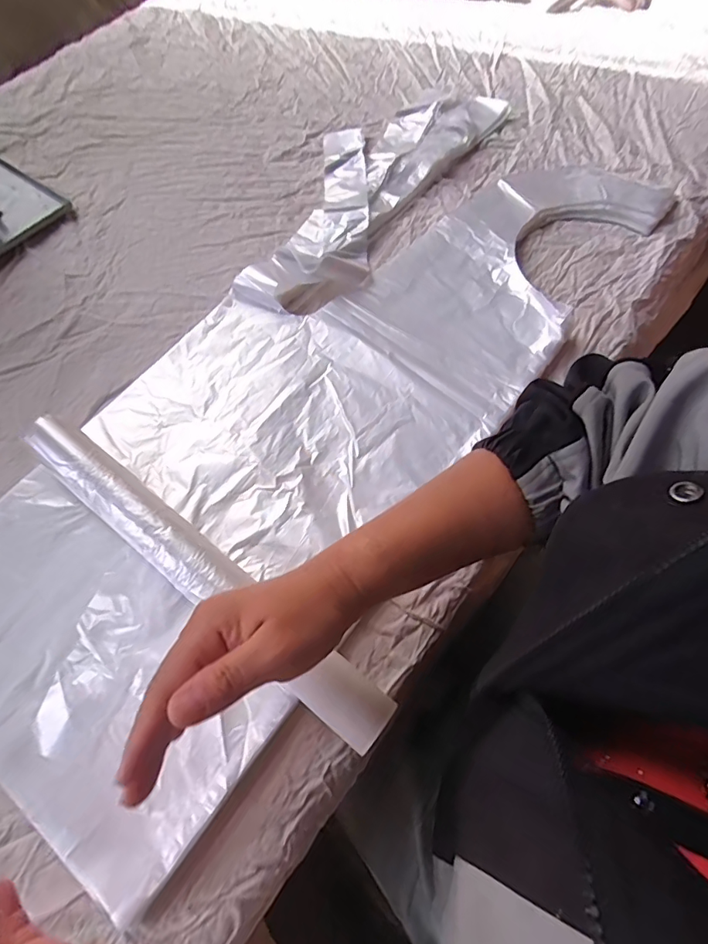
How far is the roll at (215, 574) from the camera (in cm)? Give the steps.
Edge pixels: (35, 420), (381, 733)
Real size ≈ 36.4 cm
Size in the image = √((381 - 35)² + (733 - 420)²) = 467 px
Focal length ≈ 480 px
Distance = focal length × real size / size in the image = 480 × 36.4 / 467 = 37.4 cm
